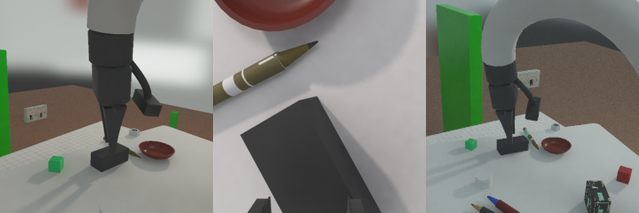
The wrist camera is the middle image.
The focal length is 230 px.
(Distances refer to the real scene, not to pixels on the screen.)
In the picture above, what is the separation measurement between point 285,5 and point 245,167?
3.82 inches

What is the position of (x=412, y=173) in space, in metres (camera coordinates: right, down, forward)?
(0.048, 0.035, 0.120)

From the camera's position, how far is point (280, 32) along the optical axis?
0.131m

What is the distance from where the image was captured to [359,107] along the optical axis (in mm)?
124

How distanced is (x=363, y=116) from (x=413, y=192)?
0.047 metres

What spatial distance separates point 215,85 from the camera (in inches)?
5.31

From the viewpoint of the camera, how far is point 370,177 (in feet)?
0.414

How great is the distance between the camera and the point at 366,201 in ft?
0.371

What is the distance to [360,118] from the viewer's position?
4.89 inches

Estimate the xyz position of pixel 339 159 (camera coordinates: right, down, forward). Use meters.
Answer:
(0.010, 0.025, 0.110)

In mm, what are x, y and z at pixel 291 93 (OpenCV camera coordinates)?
(-15, -7, 133)

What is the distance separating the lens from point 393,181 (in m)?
0.123

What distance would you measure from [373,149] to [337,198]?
35 millimetres

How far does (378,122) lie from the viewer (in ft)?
0.400

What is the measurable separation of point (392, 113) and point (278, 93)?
0.064 metres

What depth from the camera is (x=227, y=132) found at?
0.479 ft
